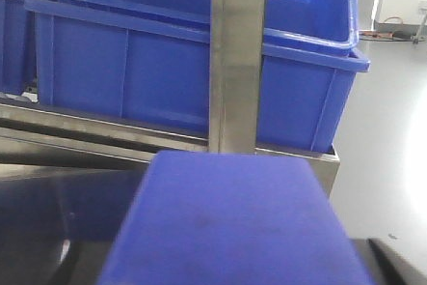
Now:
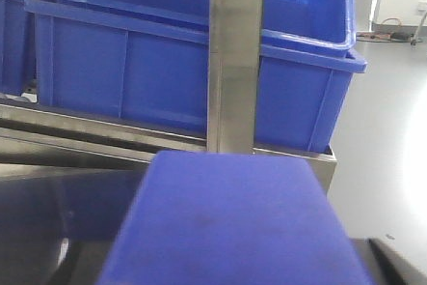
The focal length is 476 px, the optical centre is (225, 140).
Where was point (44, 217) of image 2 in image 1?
[45, 218]
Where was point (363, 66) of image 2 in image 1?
[367, 65]
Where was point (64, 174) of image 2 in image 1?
[64, 174]
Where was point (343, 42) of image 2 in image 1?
[346, 40]
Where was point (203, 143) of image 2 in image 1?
[205, 143]
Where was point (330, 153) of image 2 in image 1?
[333, 153]
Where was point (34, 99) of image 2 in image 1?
[34, 99]
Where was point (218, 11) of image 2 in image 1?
[219, 9]
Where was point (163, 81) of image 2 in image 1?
[164, 81]
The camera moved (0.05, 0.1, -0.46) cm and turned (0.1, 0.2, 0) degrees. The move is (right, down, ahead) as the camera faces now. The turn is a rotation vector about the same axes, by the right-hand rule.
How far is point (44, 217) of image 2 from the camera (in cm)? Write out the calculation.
Match in image 1: (45, 218)
Lens distortion: small
Corrected for the turn = (45, 218) rotated by (-0.1, -0.2, 0) degrees = (43, 219)
Parallax in y = 219 - 217 = 2 px, too small to triangulate
Depth ≈ 53.9 cm
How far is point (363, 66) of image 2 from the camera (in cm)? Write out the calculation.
Match in image 1: (367, 65)
Lens distortion: small
Corrected for the turn = (367, 65) rotated by (-0.1, -0.2, 0) degrees = (365, 66)
Parallax in x = 365 - 363 = 2 px, too small to triangulate
Depth ≈ 64.9 cm
